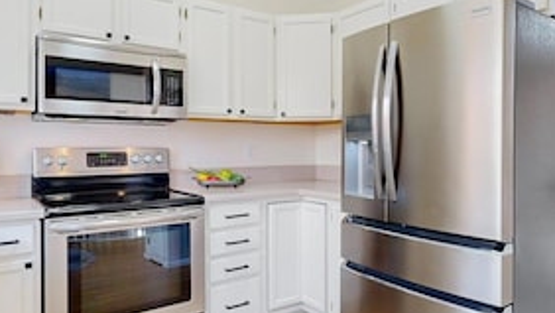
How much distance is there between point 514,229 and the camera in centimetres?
170

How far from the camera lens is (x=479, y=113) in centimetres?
171

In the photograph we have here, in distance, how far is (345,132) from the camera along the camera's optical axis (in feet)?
7.90

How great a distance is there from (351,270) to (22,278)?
1552mm

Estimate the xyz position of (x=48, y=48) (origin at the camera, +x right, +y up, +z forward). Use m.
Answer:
(-1.17, 0.57, 2.41)

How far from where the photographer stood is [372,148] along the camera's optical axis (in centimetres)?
212

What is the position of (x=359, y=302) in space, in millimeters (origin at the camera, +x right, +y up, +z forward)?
(439, -748, 2274)

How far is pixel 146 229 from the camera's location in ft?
7.87

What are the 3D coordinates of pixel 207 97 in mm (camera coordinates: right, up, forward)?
(-439, 397, 2997)

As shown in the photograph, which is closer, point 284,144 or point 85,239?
point 85,239

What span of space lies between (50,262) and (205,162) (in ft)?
4.37

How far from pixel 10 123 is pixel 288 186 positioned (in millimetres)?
1788

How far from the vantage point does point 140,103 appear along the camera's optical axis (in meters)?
2.68

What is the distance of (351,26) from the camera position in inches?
122

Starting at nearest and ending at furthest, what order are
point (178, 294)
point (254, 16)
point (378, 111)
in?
point (378, 111)
point (178, 294)
point (254, 16)

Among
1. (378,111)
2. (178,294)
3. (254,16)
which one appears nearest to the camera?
(378,111)

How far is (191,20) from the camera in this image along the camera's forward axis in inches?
114

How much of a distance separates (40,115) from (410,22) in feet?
6.45

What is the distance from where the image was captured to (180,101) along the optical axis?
9.17ft

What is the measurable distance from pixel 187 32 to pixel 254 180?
4.07 feet

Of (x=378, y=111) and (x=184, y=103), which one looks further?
(x=184, y=103)

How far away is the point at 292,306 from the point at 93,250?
132cm

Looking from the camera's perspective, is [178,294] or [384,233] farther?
[178,294]
